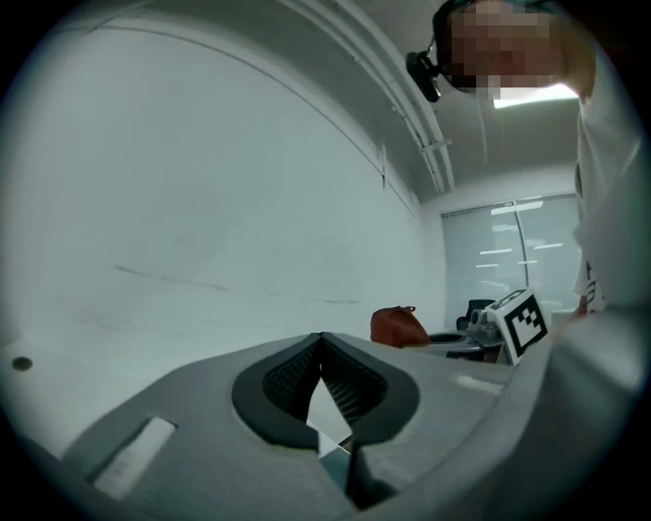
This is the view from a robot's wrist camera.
In this photo, of pixel (366, 131) and pixel (237, 283), the more distant one is pixel (366, 131).
The distance from the camera to pixel (302, 191) comes out to 66 cm.
The z-distance from the camera to pixel (272, 210) is 55 cm.
Measured from the camera, pixel (433, 350) is 14 cm away.
